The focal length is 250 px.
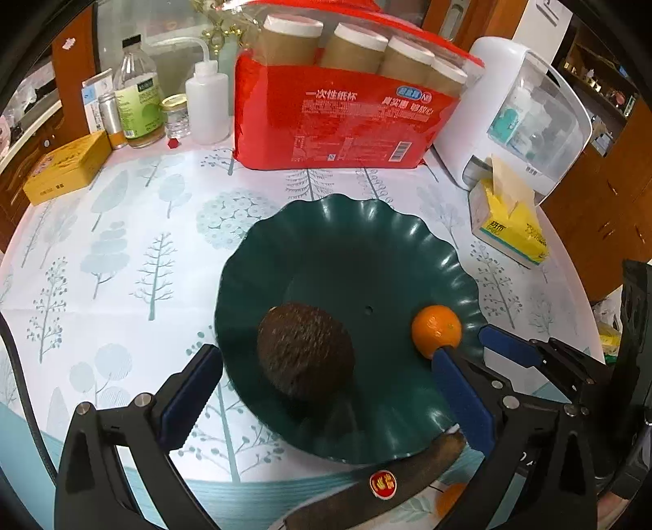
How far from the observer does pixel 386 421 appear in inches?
6.45

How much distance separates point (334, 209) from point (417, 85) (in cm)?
17.8

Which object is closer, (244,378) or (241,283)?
(244,378)

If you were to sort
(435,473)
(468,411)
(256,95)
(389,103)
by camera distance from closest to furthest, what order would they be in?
(468,411) < (435,473) < (256,95) < (389,103)

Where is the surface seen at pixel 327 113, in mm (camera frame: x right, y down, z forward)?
(4, -171, 225)

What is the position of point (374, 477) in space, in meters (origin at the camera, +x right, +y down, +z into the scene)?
(0.036, 0.142, 0.133)

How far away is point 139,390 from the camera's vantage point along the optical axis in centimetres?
14.4

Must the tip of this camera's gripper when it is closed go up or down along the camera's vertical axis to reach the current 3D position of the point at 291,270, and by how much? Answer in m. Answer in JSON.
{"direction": "up", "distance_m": 0.039}

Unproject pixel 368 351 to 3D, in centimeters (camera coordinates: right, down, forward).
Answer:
(3.5, 6.1, 19.4)

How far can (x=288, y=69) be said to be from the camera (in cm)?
16.5

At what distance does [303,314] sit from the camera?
0.146 metres

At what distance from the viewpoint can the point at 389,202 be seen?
0.302 m

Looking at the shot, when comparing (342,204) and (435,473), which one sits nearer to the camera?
(435,473)

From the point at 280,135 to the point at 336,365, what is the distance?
0.769 feet

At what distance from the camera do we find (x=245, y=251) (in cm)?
19.8

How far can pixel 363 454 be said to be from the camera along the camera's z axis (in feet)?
0.451

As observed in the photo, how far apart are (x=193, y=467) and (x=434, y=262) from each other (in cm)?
28.8

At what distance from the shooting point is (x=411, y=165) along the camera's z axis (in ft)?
1.137

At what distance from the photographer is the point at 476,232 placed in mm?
300

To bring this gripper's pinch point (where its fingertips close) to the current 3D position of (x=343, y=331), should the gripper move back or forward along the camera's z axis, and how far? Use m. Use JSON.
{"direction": "forward", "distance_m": 0.020}

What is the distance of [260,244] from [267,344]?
9.8 cm

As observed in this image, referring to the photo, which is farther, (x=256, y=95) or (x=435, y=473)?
(x=256, y=95)

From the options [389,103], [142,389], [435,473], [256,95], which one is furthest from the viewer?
[389,103]

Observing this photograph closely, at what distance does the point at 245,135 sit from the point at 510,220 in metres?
0.352

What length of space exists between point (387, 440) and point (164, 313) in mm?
204

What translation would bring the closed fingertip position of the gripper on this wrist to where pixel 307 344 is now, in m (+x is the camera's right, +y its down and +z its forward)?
(-0.009, 0.002, 0.003)

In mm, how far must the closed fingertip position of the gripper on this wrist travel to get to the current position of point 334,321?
22
